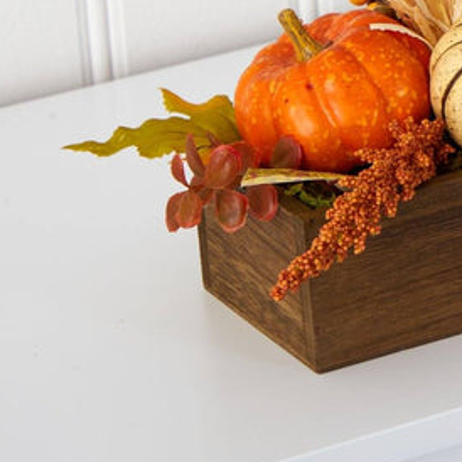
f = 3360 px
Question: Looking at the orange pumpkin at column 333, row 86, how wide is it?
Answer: Just about 2.8 in.

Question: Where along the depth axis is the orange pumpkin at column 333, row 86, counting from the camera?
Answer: Maybe 46.3 in.

